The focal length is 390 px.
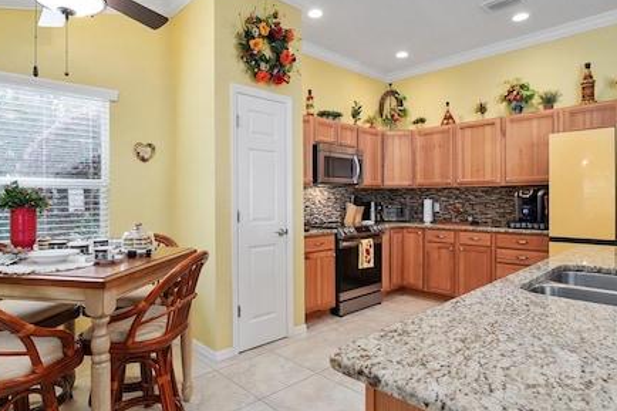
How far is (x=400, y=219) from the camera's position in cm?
550

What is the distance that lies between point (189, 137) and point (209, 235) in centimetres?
88

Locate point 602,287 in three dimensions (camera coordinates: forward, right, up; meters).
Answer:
(1.85, 1.30, -0.37)

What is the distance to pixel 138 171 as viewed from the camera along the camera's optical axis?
3.28 meters

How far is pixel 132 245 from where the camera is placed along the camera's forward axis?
82.7 inches

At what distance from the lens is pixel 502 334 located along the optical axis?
0.97 meters

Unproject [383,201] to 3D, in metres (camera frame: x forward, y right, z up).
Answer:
(5.68, 1.04, 0.06)

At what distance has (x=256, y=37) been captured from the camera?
3092 mm

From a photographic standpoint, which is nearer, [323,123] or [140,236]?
[140,236]

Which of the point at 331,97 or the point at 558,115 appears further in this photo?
the point at 331,97

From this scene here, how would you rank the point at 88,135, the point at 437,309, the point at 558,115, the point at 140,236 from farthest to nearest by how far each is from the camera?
1. the point at 558,115
2. the point at 88,135
3. the point at 140,236
4. the point at 437,309

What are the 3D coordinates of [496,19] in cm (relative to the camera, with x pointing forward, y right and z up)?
(411, 186, 185)

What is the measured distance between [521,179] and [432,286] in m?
1.51

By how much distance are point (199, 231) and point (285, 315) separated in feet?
3.48

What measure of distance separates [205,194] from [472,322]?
2391mm

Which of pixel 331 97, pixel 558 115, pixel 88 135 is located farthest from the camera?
pixel 331 97

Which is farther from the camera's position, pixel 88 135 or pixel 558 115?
pixel 558 115

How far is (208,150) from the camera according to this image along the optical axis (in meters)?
3.02

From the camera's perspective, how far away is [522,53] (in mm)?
4639

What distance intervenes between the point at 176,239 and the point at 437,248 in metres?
2.98

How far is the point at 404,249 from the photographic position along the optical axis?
194 inches

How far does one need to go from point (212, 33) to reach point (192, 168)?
41.7 inches

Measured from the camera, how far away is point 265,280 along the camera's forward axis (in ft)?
10.7
